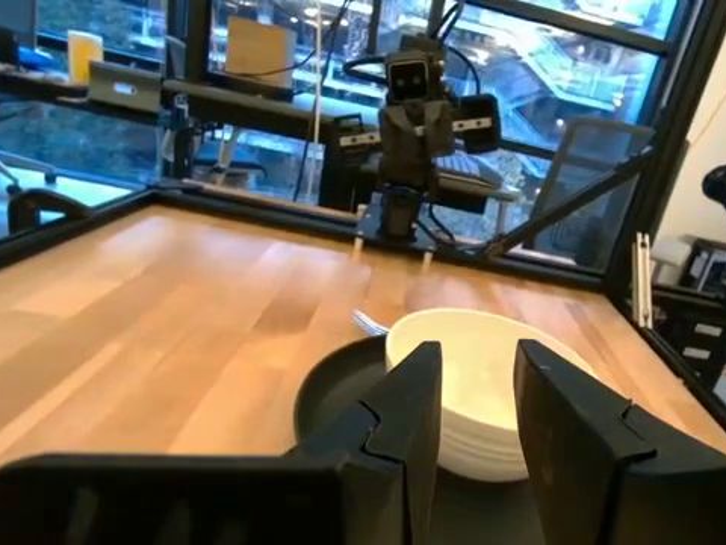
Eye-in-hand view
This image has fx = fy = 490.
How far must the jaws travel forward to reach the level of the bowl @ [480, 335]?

Around 25.5 cm to go.

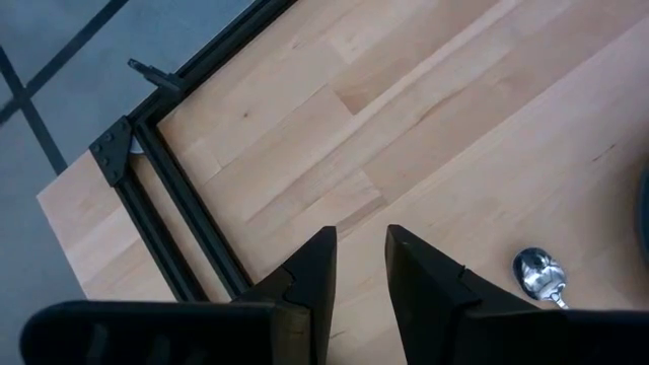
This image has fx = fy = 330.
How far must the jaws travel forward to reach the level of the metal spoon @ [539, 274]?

Around 14.0 cm to go.

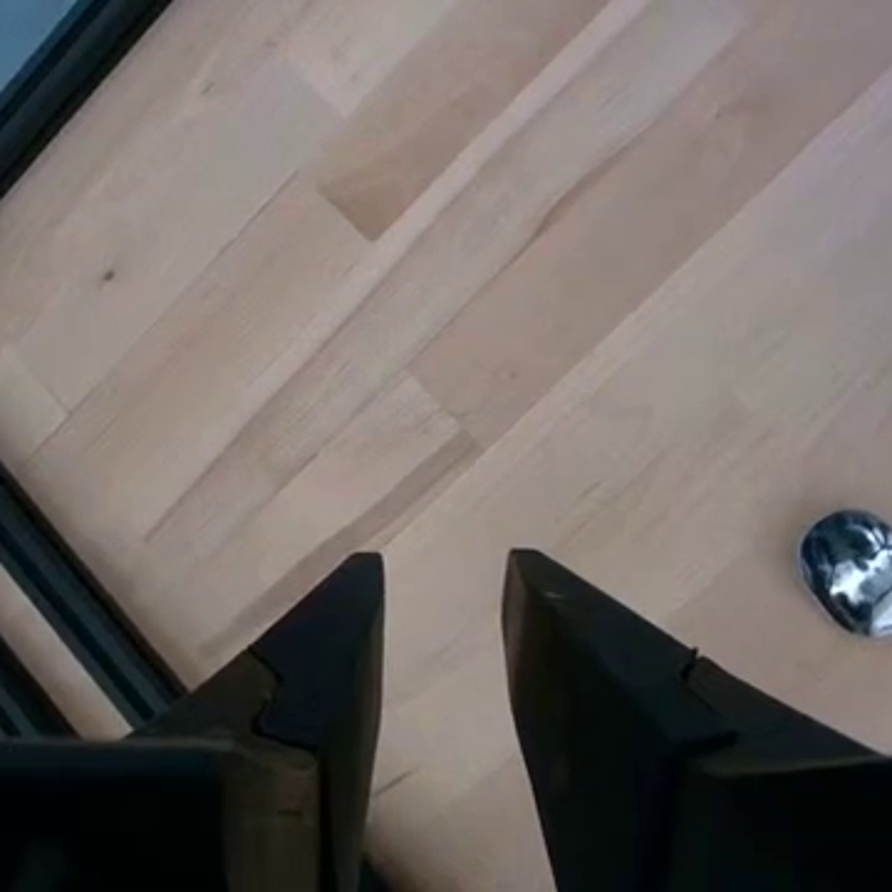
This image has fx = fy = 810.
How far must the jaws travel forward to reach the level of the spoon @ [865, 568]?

Around 15.3 cm to go.

